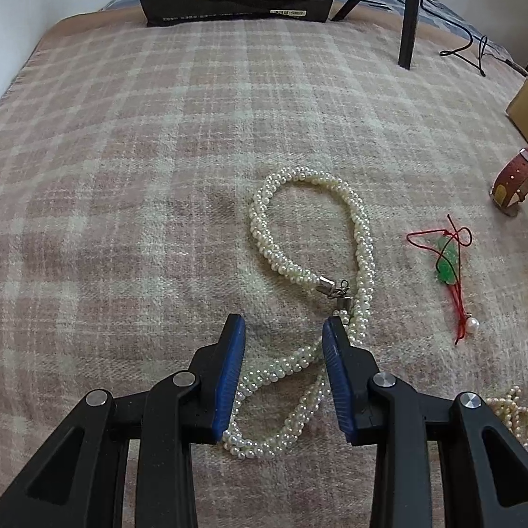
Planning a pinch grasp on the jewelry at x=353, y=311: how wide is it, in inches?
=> For the jewelry at x=353, y=311, the width is 3.2 inches.
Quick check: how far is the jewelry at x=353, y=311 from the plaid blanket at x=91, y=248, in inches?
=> The 3D distance between the jewelry at x=353, y=311 and the plaid blanket at x=91, y=248 comes to 5.5 inches.
